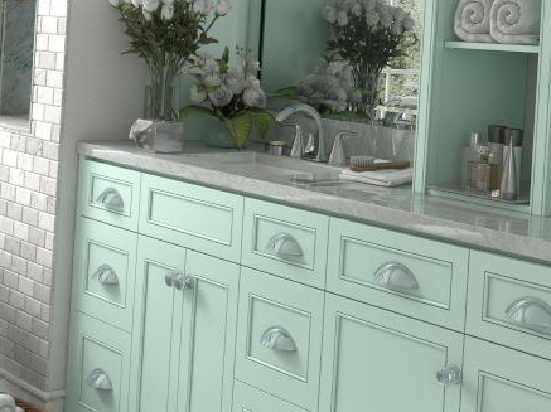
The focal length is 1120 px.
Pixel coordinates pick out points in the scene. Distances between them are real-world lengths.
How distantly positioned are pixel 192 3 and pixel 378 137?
0.85 meters

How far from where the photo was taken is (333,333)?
3.20 m

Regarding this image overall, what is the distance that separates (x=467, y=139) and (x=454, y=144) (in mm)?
57

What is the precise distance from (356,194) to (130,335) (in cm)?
122

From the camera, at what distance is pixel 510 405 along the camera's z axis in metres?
2.71

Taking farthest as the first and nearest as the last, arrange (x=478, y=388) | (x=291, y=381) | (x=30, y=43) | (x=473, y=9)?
1. (x=30, y=43)
2. (x=291, y=381)
3. (x=473, y=9)
4. (x=478, y=388)

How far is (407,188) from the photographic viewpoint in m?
3.39

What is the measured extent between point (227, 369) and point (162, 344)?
1.26 ft

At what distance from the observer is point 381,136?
158 inches

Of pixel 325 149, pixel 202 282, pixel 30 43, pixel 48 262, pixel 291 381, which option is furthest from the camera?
pixel 30 43

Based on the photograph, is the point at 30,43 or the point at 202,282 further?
the point at 30,43

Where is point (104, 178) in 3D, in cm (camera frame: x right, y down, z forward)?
(-62, -11, 417)

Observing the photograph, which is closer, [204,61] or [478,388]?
[478,388]

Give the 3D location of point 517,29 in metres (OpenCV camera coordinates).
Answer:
(0.67, -0.48, 3.01)

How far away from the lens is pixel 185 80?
4485 mm

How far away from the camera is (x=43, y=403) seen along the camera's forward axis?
174 inches

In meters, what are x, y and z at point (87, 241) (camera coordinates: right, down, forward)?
(-0.68, 0.12, 4.28)

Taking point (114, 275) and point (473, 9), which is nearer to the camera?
point (473, 9)

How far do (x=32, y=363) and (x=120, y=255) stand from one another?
666mm

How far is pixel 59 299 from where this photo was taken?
172 inches

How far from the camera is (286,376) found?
337cm

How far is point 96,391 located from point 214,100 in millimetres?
1130

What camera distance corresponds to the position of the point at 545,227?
2763 mm
